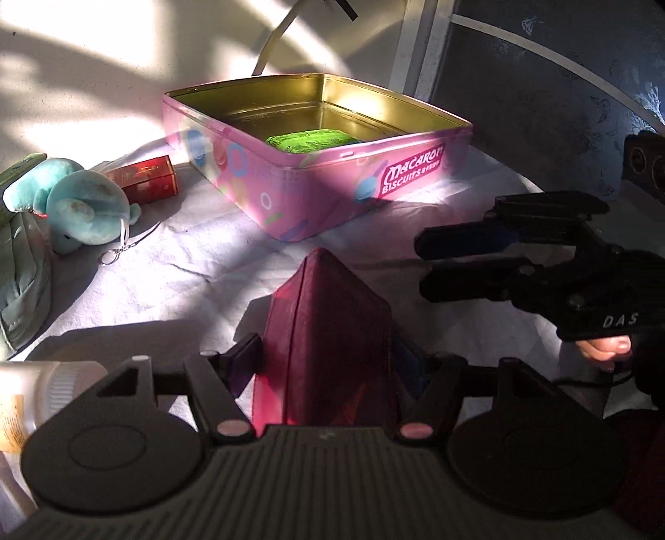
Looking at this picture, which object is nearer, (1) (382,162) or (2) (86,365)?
(2) (86,365)

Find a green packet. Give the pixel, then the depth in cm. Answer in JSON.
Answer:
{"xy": [312, 139], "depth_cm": 33.0}

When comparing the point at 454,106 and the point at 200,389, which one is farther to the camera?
the point at 454,106

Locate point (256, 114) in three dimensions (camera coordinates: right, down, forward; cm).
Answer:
(-11.3, -25.5, 46.5)

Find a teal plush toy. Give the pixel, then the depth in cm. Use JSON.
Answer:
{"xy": [79, 204], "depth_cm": 15.6}

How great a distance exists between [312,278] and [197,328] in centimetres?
8.7

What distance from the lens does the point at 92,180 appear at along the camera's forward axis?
0.175 meters

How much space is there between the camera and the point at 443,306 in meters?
0.213

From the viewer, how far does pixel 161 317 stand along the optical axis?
0.577 feet

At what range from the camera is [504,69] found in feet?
1.545

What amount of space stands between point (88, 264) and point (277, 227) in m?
0.158

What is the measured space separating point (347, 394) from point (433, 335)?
0.353ft

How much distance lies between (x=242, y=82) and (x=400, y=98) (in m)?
0.249

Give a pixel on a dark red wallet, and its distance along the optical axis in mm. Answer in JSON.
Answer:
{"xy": [333, 332], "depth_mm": 123}

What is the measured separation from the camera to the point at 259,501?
0.040 metres

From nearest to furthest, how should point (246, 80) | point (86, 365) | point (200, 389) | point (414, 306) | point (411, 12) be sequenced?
point (200, 389) < point (86, 365) < point (414, 306) < point (246, 80) < point (411, 12)

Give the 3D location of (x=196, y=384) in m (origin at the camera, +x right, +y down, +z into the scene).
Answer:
(-0.035, 0.032, 0.077)

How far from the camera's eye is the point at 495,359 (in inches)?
7.22

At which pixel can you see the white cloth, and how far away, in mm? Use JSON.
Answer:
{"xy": [187, 266], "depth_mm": 209}

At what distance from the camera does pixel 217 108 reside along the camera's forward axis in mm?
418

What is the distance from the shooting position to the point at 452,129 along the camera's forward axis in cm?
30.5

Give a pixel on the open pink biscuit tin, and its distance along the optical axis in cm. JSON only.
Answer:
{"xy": [316, 183], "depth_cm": 21.3}
